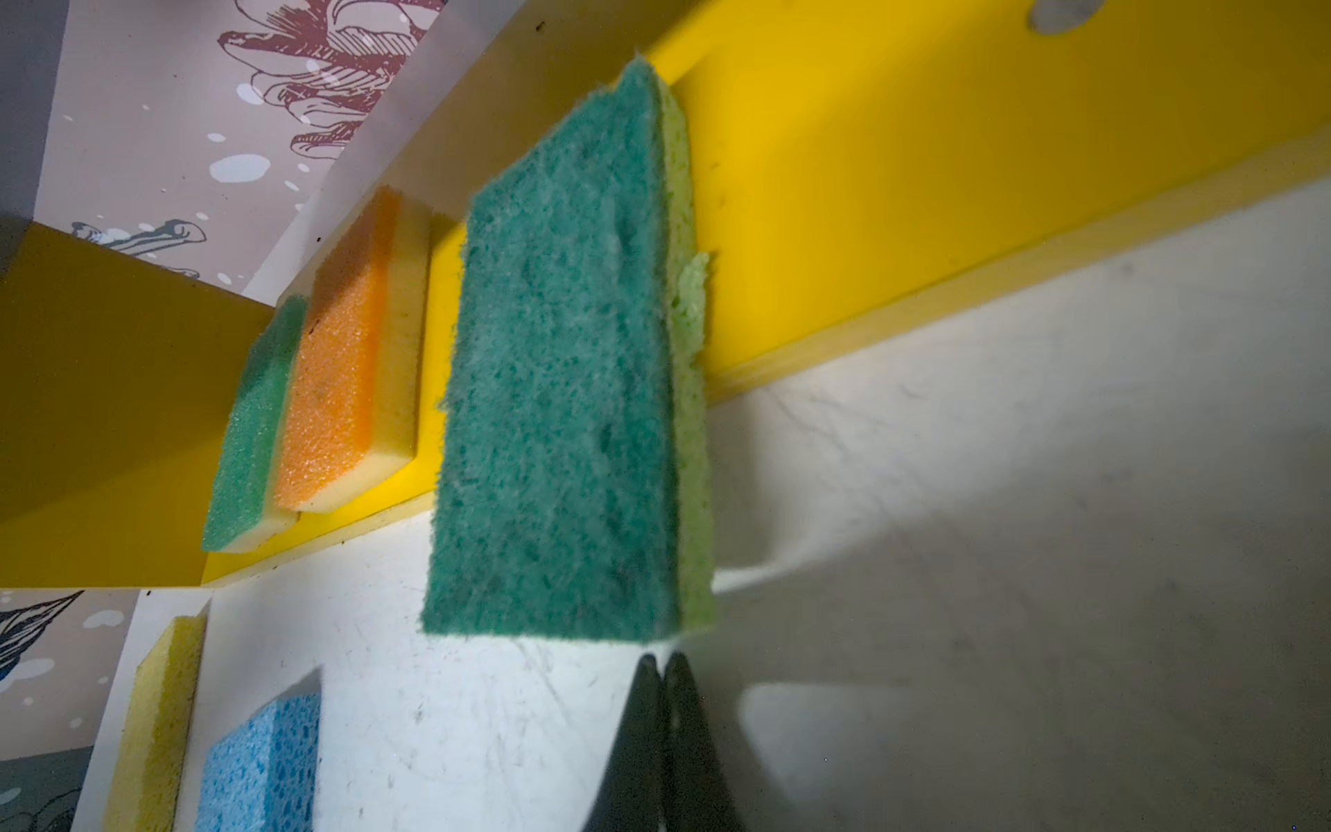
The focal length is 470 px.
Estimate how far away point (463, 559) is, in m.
0.104
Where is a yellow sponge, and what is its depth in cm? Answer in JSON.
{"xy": [145, 781], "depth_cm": 26.0}
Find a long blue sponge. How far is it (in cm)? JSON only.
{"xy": [261, 764], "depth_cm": 17.3}
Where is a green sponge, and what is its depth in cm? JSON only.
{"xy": [570, 527], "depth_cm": 8.6}
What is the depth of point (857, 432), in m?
0.089
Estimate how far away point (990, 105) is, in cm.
7.8
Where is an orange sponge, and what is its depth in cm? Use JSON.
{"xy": [349, 440], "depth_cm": 15.7}
